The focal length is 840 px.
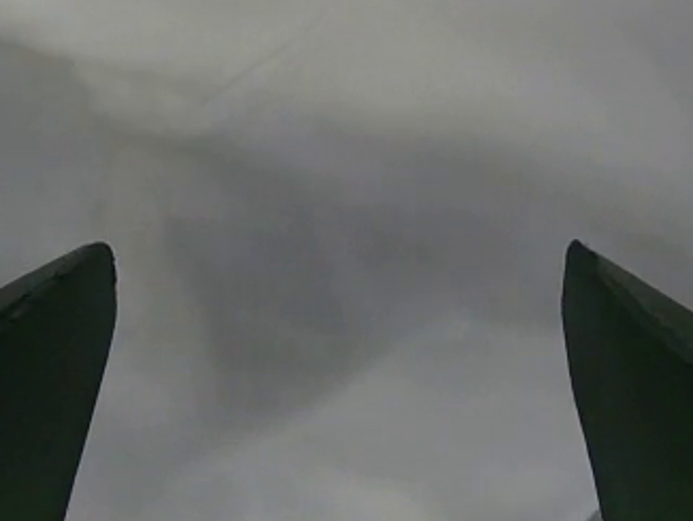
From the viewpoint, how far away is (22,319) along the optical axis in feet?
0.367

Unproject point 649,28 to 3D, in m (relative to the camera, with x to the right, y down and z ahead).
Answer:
(0.057, -0.043, 0.152)

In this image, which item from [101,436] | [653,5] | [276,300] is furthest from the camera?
[101,436]

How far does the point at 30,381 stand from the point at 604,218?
0.113m

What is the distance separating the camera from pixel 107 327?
148 millimetres

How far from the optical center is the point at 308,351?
7.87 inches

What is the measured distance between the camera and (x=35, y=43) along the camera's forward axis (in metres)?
0.178

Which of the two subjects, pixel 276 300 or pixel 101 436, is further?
pixel 101 436

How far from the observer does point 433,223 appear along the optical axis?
0.589ft

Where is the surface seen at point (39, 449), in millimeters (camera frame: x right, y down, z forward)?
(-42, 26, 119)

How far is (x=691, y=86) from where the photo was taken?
15.5cm

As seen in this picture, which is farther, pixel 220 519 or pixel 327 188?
pixel 220 519

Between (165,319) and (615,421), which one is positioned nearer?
(615,421)

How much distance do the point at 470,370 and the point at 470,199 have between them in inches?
1.65

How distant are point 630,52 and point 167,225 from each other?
10.6cm

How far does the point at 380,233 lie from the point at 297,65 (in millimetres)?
41

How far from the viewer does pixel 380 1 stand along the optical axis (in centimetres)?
16.0

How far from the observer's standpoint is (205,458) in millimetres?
221

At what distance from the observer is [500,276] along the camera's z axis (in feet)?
0.599

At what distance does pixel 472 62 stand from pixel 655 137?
39 millimetres

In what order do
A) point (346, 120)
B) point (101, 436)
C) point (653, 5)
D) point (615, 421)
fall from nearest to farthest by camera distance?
1. point (615, 421)
2. point (653, 5)
3. point (346, 120)
4. point (101, 436)

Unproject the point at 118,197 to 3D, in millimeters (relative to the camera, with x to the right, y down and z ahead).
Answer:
(-52, -14, 191)
